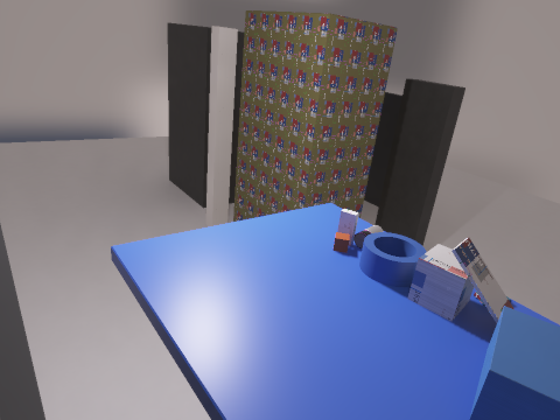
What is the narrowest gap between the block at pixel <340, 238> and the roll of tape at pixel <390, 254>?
31 millimetres
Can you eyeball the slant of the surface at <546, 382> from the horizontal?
0 deg
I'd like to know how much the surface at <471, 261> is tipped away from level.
42 deg
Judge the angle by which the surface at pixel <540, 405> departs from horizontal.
90 deg
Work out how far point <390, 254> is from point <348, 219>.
104 millimetres
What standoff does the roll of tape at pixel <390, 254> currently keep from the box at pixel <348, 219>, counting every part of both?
42 millimetres
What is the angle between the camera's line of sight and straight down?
67 deg
